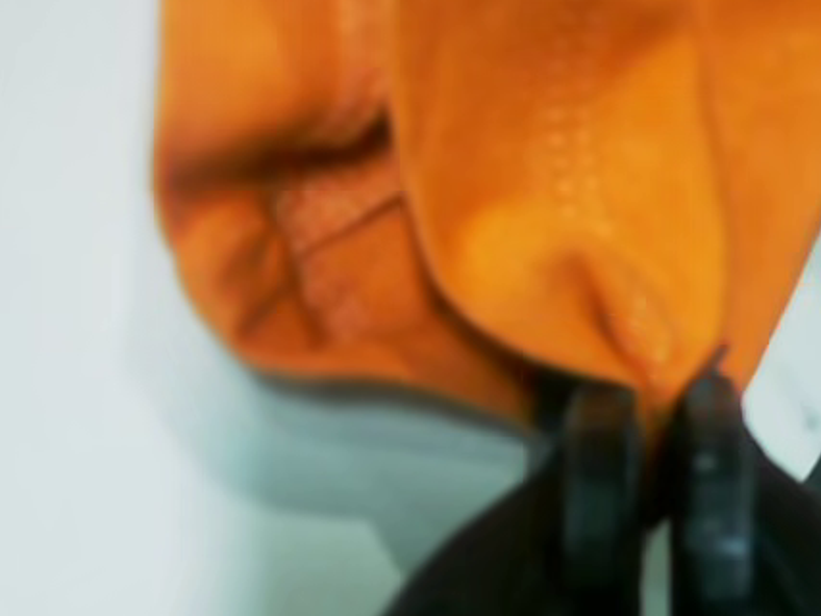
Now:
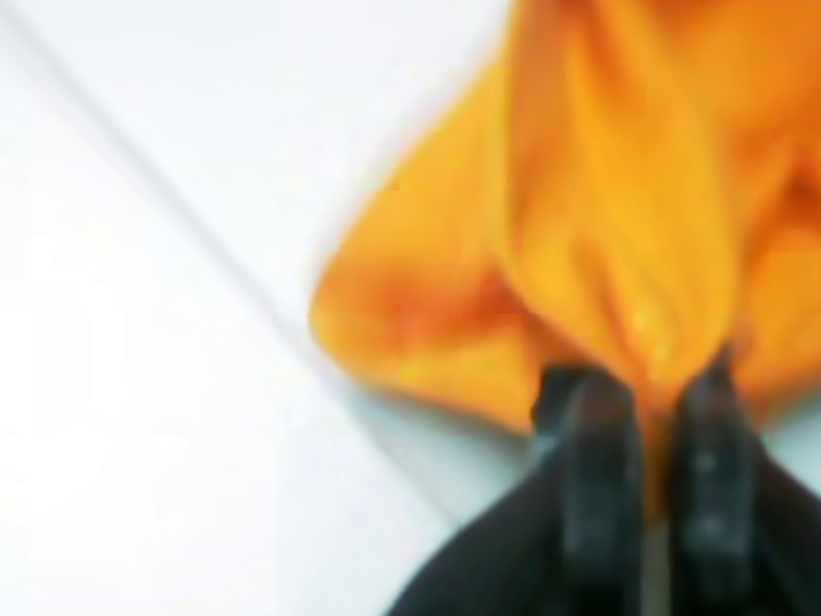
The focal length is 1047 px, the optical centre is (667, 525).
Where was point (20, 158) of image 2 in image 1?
out of view
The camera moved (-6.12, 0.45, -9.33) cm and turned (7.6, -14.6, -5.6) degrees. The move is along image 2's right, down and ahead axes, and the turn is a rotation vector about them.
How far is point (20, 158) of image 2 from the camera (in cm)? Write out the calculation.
Match in image 1: out of view, so can't triangulate
Depth by eye ≈ 14.6 cm
